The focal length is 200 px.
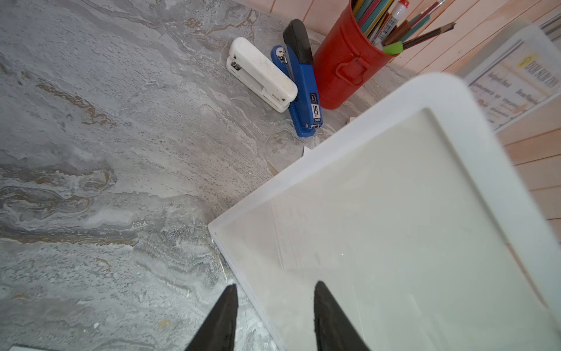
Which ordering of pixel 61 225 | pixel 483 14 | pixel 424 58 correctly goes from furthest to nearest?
1. pixel 424 58
2. pixel 483 14
3. pixel 61 225

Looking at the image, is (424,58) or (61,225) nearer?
(61,225)

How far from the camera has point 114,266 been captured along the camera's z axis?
178 mm

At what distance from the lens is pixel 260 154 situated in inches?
10.54

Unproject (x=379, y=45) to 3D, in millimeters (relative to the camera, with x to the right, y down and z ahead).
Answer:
(129, -156, 243)

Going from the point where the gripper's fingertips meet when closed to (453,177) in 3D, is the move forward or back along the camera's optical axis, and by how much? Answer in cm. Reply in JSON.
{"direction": "back", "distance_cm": 1.8}

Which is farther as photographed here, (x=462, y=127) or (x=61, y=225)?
(x=61, y=225)

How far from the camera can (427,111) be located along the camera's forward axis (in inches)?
2.84

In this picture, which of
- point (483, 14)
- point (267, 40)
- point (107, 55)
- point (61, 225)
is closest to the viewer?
point (61, 225)

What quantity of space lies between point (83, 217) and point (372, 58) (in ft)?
1.161

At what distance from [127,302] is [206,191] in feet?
0.381

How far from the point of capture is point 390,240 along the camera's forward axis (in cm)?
10.8

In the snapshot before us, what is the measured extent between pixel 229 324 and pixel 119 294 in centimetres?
16.2

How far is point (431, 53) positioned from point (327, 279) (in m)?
0.623

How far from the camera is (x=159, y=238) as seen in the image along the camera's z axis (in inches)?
7.75

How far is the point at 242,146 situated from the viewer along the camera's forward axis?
0.852 feet

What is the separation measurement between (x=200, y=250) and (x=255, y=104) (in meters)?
0.194

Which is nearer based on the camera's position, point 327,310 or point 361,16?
point 327,310

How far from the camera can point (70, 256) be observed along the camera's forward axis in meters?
0.168

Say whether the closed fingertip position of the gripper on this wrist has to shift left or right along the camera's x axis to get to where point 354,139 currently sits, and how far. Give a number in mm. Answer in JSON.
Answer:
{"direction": "right", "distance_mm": 38}

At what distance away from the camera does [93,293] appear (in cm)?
16.8

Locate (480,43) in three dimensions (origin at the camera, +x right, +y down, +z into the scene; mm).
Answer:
(506, -314, 485)

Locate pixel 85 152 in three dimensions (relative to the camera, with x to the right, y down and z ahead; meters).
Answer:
(-0.184, -0.024, 0.190)

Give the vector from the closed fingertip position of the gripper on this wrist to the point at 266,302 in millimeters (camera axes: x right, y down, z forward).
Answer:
(-9, 67, 105)

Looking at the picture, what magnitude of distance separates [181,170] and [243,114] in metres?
0.110

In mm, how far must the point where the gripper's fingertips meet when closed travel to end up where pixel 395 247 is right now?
69

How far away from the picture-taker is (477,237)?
0.267ft
